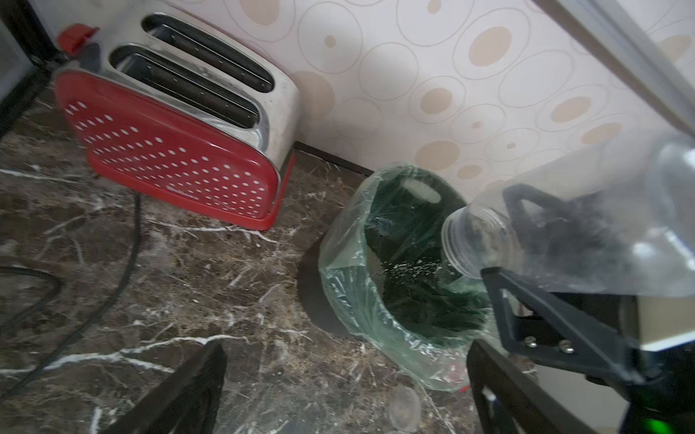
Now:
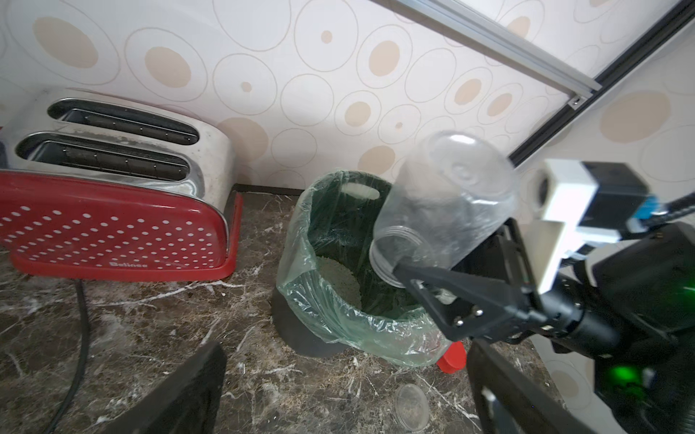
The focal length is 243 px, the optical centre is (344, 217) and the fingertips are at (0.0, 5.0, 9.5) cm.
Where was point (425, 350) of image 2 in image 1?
[450, 380]
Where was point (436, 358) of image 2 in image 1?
[456, 389]
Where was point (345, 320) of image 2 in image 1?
[379, 325]
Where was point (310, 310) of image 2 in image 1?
[344, 299]
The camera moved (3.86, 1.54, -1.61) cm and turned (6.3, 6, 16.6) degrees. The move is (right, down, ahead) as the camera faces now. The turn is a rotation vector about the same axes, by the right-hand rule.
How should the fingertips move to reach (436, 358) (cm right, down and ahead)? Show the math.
Same point in image 1: (456, 389)
Lens distortion: small, but non-square pixels can throw off triangulation
Estimated depth: about 26.9 cm
Right of the camera: about 10.2 cm
Down from the camera: about 14.6 cm
Offset = (right, down, depth) - fingertips = (10.2, 14.6, 26.9) - (0.0, 5.0, 9.5) = (10.2, 9.6, 17.4) cm
Between the fingers? no
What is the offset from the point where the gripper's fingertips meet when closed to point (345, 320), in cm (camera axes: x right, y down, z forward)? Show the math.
Same point in image 1: (379, 325)
Lens distortion: small
Corrected for the turn = (379, 325) rotated by (-6.3, -6, -16.6) degrees = (389, 345)
Parallax in x = 389 - 345 = 44 px
Pixels from centre = 389 - 344 = 45 px
Depth = (focal length * move right - pixels from centre * move ahead) / parallax = (243 * 3.86 - 45 * (-1.61)) / 44 = (937.98 - (-72.45)) / 44 = 1010.43 / 44 = 23.0 cm
Right of the camera: about 0.1 cm
Down from the camera: about 9.2 cm
Offset = (right, down, depth) - fingertips = (0.1, 9.2, 23.0) - (0.0, 5.0, 9.5) = (0.1, 4.2, 13.5) cm
Between the fingers? no
